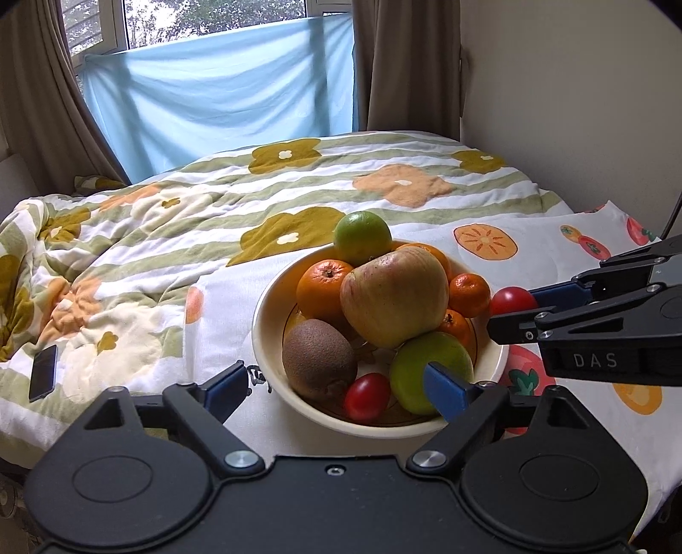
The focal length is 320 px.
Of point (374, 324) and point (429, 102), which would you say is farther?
point (429, 102)

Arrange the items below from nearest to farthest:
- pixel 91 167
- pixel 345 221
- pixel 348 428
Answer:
pixel 348 428
pixel 345 221
pixel 91 167

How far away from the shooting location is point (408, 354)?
0.191m

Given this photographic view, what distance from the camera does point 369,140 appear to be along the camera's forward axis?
1.113 m

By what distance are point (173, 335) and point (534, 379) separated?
0.533 m

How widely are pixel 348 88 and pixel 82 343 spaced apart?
153.7 centimetres

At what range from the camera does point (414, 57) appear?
3.761 ft

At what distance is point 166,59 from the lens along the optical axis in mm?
977

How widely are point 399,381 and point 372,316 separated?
0.043m

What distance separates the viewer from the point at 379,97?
4.134 ft

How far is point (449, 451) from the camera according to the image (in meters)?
0.063

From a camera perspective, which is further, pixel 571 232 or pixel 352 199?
pixel 352 199

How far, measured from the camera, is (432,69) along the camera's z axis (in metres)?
1.197

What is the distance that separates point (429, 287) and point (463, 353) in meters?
0.048

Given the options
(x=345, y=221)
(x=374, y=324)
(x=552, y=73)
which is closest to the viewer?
(x=374, y=324)

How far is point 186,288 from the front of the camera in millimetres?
618

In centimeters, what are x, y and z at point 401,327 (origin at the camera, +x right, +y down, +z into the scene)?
(4.0, 1.9, 19.3)

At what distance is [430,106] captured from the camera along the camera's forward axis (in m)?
1.336

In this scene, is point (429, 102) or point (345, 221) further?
point (429, 102)

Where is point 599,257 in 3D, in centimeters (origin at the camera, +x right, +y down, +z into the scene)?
(37.5, -5.4, 33.6)

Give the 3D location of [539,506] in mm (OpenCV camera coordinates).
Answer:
(38, 39, 40)

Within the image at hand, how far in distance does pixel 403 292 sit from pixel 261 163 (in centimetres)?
102.9

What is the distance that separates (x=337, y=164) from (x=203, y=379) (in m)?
0.915
